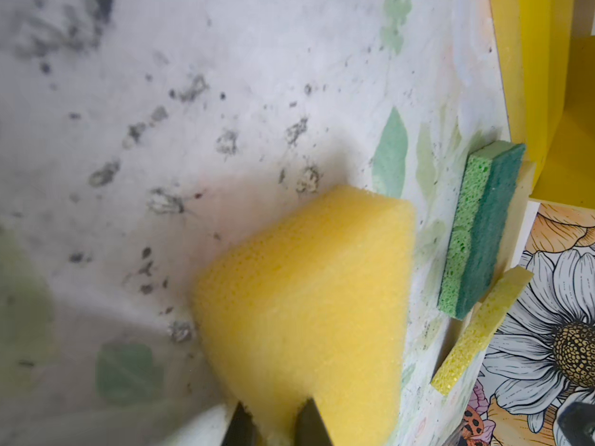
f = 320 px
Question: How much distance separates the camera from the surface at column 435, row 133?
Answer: 168mm

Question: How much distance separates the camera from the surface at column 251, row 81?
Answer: 77mm

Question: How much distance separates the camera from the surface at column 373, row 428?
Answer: 129mm

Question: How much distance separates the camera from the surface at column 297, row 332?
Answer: 78mm

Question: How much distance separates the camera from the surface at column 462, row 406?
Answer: 579mm

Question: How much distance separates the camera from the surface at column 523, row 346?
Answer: 661mm

